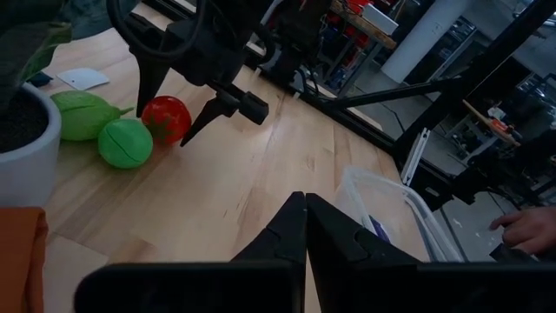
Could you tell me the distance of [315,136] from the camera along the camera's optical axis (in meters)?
0.59

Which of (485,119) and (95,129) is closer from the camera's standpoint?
(95,129)

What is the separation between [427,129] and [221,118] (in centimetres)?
52.9

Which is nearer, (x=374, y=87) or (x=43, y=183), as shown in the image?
(x=43, y=183)

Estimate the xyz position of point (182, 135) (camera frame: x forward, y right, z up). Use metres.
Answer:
(0.336, -0.117, 0.029)

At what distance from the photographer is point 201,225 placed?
289 mm

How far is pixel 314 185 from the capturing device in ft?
1.49

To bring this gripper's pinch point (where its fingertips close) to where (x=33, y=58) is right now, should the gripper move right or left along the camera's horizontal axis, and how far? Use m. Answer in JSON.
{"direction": "left", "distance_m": 0.137}

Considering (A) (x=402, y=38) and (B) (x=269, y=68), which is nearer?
(B) (x=269, y=68)

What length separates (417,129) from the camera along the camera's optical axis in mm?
713

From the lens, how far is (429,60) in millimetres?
5036

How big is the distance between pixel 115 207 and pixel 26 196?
0.215ft

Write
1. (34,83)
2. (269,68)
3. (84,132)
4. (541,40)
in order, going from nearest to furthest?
(84,132) < (34,83) < (269,68) < (541,40)

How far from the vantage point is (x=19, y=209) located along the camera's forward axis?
172 millimetres

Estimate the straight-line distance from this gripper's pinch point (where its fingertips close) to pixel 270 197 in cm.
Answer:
27.0

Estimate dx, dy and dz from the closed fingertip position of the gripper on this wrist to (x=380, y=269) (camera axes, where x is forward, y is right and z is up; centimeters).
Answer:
(-6.4, 0.6, 0.1)

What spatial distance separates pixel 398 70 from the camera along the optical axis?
5131mm

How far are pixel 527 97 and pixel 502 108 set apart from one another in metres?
0.34

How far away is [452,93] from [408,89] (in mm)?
98

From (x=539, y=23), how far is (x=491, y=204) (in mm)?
4597

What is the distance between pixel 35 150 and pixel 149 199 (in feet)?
0.37

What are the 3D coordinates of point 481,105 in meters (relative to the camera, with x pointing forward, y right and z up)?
(4.889, 3.542, 0.940)

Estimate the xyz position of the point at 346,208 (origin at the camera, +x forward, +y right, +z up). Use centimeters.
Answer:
(37.6, 8.8, -6.5)

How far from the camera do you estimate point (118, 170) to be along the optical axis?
11.17 inches

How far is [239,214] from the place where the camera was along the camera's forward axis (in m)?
0.33

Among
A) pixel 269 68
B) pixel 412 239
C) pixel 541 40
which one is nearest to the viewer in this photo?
pixel 412 239

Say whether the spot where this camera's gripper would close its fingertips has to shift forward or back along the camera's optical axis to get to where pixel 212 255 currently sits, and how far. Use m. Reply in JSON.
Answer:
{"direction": "forward", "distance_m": 0.162}
